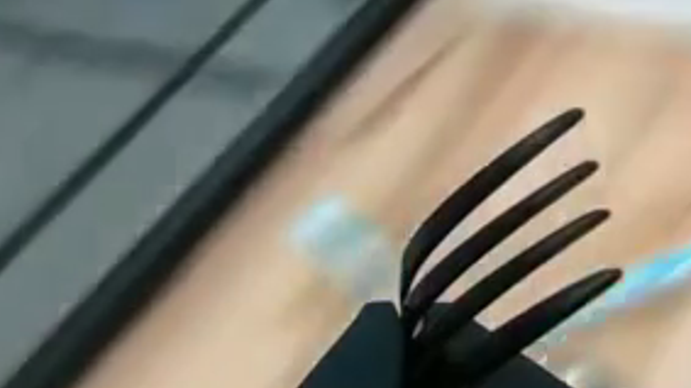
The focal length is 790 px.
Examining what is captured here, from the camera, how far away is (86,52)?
7.916 ft

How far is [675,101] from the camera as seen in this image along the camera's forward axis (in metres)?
0.388

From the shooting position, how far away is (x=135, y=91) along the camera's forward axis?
216.6cm

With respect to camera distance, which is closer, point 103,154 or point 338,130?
point 338,130

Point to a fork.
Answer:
(511, 274)

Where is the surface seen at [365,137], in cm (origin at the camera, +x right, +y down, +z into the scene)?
(1.1, -3.1, 43.6)

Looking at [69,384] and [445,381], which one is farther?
[69,384]

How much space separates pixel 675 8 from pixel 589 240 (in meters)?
0.151

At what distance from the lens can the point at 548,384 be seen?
0.258 feet

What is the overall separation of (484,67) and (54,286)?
1457 mm

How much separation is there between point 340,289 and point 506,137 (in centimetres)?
11.8

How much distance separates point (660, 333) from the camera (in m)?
0.303

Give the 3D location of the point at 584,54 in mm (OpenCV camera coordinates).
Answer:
(131, -76, 433)

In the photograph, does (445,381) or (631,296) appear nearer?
(445,381)

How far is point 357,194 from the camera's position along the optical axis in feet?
1.335

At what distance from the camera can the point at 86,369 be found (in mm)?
373

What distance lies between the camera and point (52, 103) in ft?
7.362

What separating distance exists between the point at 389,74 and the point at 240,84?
5.270 feet
